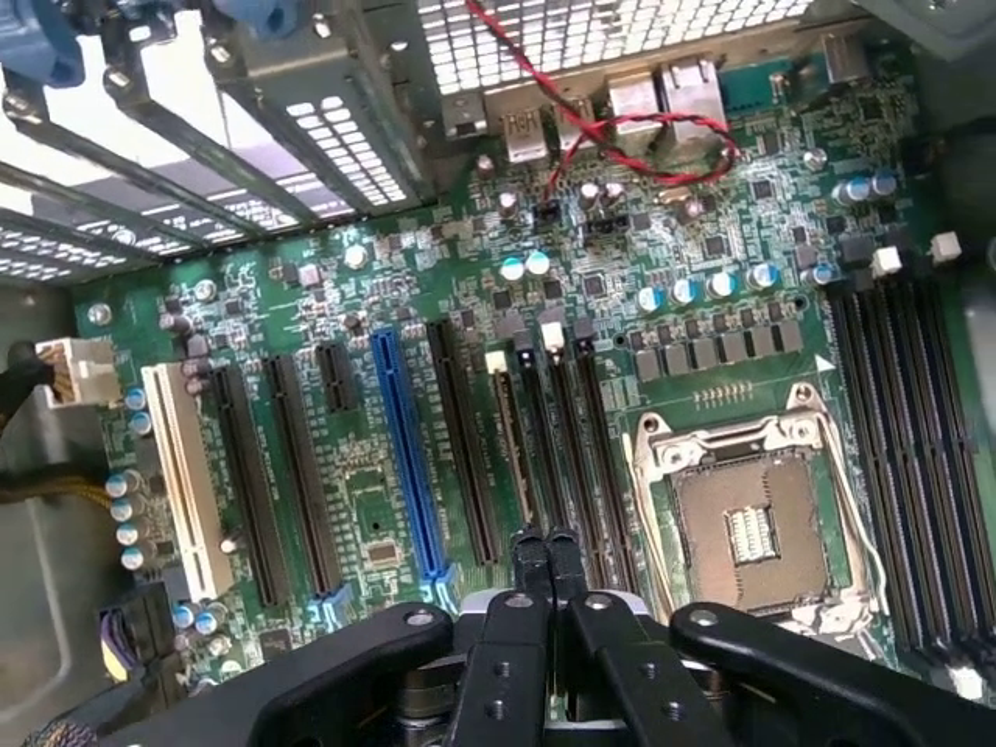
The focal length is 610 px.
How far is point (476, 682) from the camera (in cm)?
8.2
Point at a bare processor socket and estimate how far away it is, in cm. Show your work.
Location: (747, 528)
Edge pixels: (647, 541), (855, 500)
Size in pixels = √((855 − 647)² + (541 − 500)²) = 212 px
Physical size ≈ 7.5 cm
Depth = focal length × physical size ÷ size in pixels = 610 × 7.5 ÷ 212 = 21.6 cm
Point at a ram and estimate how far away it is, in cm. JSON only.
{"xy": [511, 452], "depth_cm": 22.1}
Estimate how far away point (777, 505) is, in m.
0.223
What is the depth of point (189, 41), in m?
0.116
